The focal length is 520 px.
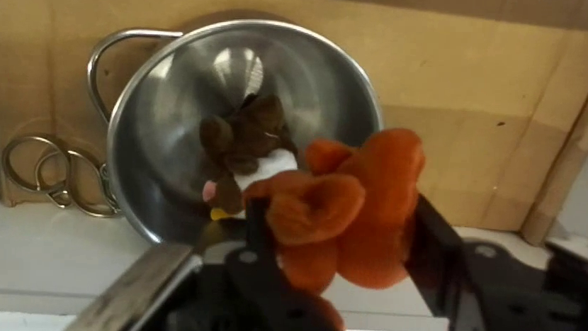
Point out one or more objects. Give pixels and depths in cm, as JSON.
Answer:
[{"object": "pot", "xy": [172, 106], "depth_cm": 23.6}, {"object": "brown toy", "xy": [250, 139], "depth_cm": 23.5}, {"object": "orange toy", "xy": [382, 202], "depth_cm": 15.4}]

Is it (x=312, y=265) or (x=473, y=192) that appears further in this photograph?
(x=473, y=192)

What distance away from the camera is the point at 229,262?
0.118 metres

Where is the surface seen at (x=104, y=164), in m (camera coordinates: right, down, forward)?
(-0.100, 0.000, 0.268)

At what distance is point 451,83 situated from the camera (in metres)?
0.286

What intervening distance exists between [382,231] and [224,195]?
0.350 feet

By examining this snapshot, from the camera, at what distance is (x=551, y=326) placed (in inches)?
3.76

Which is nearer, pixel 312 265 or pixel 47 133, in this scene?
pixel 312 265

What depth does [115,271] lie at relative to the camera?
22.7 centimetres

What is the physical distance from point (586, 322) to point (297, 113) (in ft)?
0.567

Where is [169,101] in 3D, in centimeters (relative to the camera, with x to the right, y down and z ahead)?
(-5.7, -2.9, 23.3)

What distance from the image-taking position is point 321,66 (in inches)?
9.15

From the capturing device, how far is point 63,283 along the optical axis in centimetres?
21.4

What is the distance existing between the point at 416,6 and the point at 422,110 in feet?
0.184

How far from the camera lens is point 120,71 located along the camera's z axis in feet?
0.822

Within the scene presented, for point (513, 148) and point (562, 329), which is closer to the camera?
point (562, 329)

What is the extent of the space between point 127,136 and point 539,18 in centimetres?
21.4

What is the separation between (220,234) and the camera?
13.5cm
